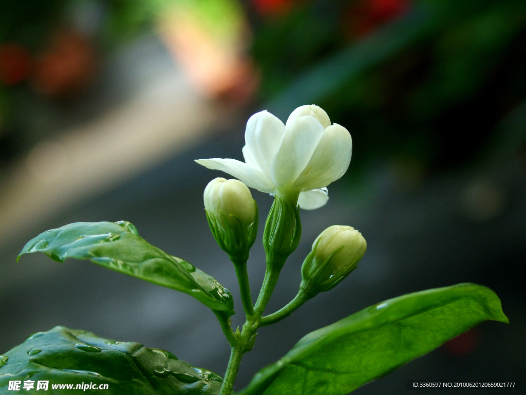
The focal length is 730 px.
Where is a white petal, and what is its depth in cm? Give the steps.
Pixel: (240, 172)
Edges: (195, 160), (275, 187)
Size in pixels = √((275 − 195)² + (187 − 160)²) = 84 px
Physical size ≈ 1.5 cm
Distance = focal length × physical size / size in pixels = 730 × 1.5 / 84 = 13.0 cm
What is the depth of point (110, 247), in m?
0.11
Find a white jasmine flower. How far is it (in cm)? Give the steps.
Pixel: (291, 156)
Edges: (198, 162), (351, 151)
Size in pixels = √((351 − 198)² + (162 − 151)²) = 153 px
Physical size ≈ 2.7 cm
Distance = focal length × physical size / size in pixels = 730 × 2.7 / 153 = 12.9 cm
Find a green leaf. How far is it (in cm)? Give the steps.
Pixel: (130, 259)
Edges: (40, 233), (231, 297)
Size in pixels = √((231 − 40)² + (297 − 233)²) = 201 px
Physical size ≈ 3.1 cm
Distance = focal length × physical size / size in pixels = 730 × 3.1 / 201 = 11.3 cm
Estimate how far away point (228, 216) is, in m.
0.13
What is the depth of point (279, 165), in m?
0.13
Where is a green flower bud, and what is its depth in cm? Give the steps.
Pixel: (231, 216)
Edges: (220, 177), (243, 259)
Size in pixels = √((243 − 220)² + (259 − 177)²) = 85 px
Physical size ≈ 1.5 cm
Distance = focal length × physical size / size in pixels = 730 × 1.5 / 85 = 12.9 cm
